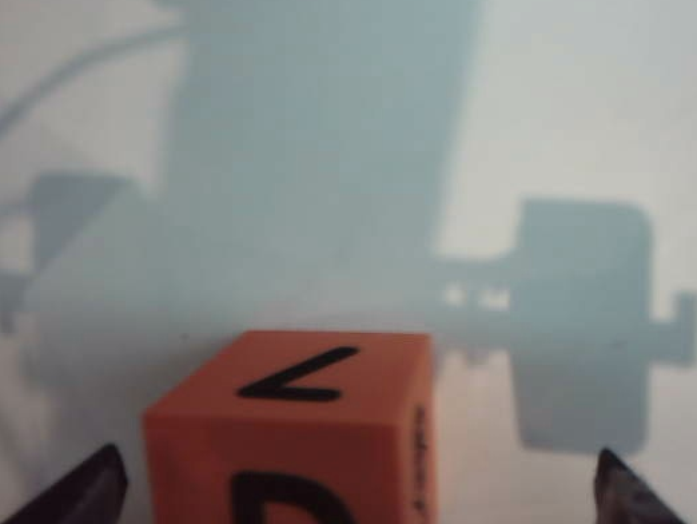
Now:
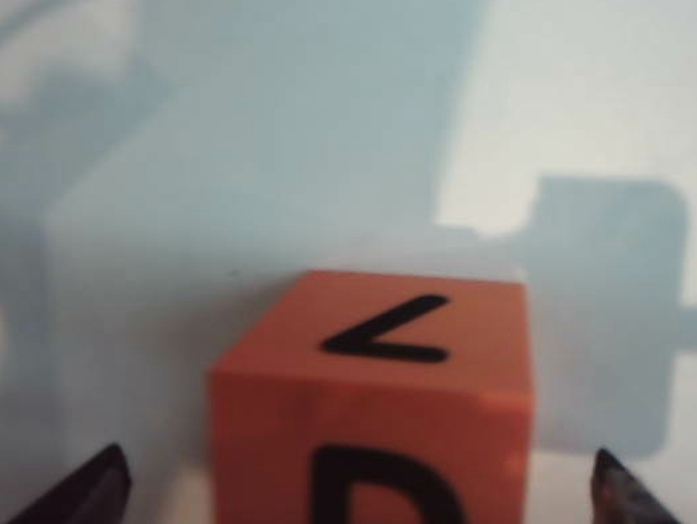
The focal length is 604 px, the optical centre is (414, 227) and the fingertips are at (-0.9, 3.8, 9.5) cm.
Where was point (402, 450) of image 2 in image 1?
[301, 473]
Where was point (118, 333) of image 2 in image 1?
[87, 390]
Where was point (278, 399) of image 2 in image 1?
[199, 435]
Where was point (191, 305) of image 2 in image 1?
[148, 364]
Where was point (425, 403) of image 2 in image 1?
[315, 433]
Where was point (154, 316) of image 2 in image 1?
[117, 374]
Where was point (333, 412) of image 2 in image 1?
[241, 445]
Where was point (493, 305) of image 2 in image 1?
[392, 353]
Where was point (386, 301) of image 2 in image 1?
[302, 354]
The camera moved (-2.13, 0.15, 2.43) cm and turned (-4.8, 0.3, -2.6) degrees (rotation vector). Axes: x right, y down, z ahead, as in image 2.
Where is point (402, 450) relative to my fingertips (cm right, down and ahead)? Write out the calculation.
Same point in image 1: (301, 473)
Lens distortion: small
Corrected for the turn = (301, 473) rotated by (4.8, -0.3, 2.6) degrees = (291, 411)
Disparity in x = 291 - 402 = -111 px
Pixels from centre = 291 - 414 = -123 px
Depth = (focal length * move right - pixels from centre * move ahead) / disparity = (604 * (-2.13) - (-123) * 2.43) / (-111) = (-1286.52 - (-298.89)) / (-111) = -987.63 / (-111) = 8.9 cm
Right of the camera = (x - centre x) * depth / focal length = (402 - 414) * 8.9 / 604 = -0.2 cm
Down from the camera = (y - centre y) * depth / focal length = (450 - 227) * 8.9 / 604 = 3.3 cm
Offset = (right, down, depth) - fingertips = (-0.2, 3.3, 8.9) - (-0.9, 3.8, 9.5) = (0.7, -0.5, -0.6) cm
Would the fingertips close on that exact spot? yes
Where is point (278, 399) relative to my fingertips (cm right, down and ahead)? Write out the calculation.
Same point in image 1: (199, 435)
Lens distortion: small
Corrected for the turn = (199, 435) rotated by (4.8, -0.3, 2.6) degrees = (193, 371)
Disparity in x = 193 - 278 = -85 px
Pixels from centre = 193 - 414 = -221 px
Depth = (focal length * move right - pixels from centre * move ahead) / disparity = (604 * (-2.13) - (-221) * 2.43) / (-85) = (-1286.52 - (-537.03)) / (-85) = -749.49 / (-85) = 8.8 cm
Right of the camera = (x - centre x) * depth / focal length = (278 - 414) * 8.8 / 604 = -2.0 cm
Down from the camera = (y - centre y) * depth / focal length = (399 - 227) * 8.8 / 604 = 2.5 cm
Offset = (right, down, depth) - fingertips = (-2.0, 2.5, 8.8) - (-0.9, 3.8, 9.5) = (-1.1, -1.3, -0.7) cm
Would the fingertips close on that exact spot? maybe
